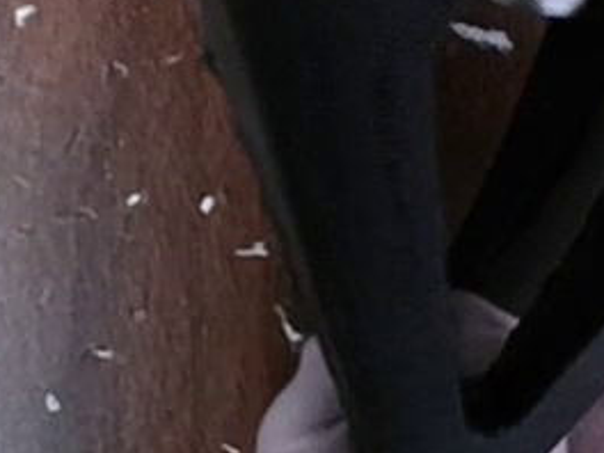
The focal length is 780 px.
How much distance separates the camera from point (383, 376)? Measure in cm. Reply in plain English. The distance from the camera to point (383, 376) is 6.4 centimeters.
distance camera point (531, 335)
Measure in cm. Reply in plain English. From the lens, point (531, 335) is about 7.4 centimeters away.
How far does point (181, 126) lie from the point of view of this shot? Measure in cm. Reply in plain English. Point (181, 126) lies at roughly 10.9 centimeters from the camera.
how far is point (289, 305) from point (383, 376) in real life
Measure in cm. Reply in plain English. The estimated distance from point (289, 305) to point (383, 376) is 4.6 centimeters.
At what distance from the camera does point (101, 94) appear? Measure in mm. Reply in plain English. Point (101, 94) is at a depth of 107 millimeters.
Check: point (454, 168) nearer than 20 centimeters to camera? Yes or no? Yes
